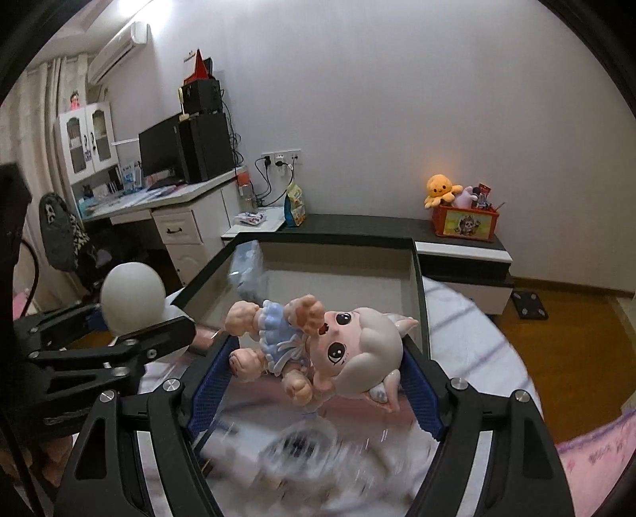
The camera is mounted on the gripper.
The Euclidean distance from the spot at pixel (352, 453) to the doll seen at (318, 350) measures 13.3 cm.
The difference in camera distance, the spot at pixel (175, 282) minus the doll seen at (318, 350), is 153.6 cm.
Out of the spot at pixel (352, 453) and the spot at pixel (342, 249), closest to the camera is the spot at pixel (352, 453).
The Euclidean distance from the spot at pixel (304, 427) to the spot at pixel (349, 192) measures 125.8 cm.
